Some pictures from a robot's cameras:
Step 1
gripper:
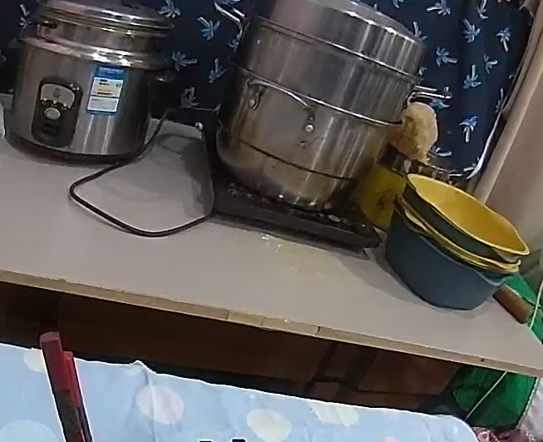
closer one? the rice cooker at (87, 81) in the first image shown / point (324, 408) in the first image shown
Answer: Point (324, 408) in the first image shown, by the look of it.
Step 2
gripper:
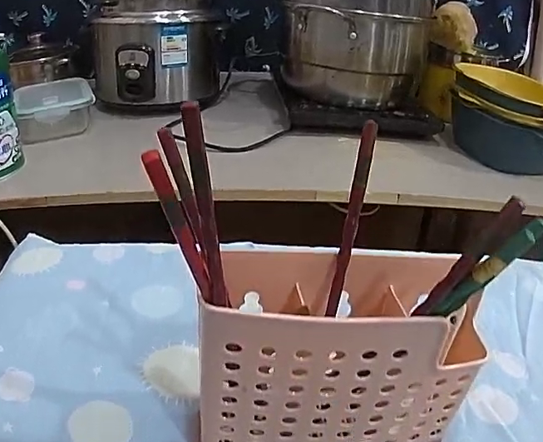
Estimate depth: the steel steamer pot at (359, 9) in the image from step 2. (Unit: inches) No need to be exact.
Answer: 30 inches from the camera.
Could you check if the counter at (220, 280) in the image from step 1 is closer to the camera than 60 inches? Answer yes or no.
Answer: Yes.
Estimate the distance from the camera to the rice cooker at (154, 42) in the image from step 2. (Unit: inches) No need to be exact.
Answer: That's 33 inches.
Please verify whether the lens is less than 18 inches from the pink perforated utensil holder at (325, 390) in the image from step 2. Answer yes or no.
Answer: Yes.
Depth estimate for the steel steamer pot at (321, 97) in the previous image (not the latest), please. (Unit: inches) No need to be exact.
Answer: It's roughly 28 inches from the lens.
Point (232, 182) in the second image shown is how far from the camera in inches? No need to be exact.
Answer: Looks like 27 inches.
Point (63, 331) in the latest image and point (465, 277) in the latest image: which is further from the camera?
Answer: Probably point (63, 331) in the latest image.
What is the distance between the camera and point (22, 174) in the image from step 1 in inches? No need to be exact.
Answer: Point (22, 174) in the image from step 1 sits about 28 inches away.
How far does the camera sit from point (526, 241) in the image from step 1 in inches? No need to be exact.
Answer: I'd say 47 inches.
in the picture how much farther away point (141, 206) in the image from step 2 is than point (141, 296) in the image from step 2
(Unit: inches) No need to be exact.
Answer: Point (141, 206) in the image from step 2 is farther by 8 inches.
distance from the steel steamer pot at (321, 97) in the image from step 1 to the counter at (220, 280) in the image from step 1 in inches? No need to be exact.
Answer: Roughly 11 inches in a straight line.
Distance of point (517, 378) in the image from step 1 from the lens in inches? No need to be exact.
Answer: Close to 35 inches.
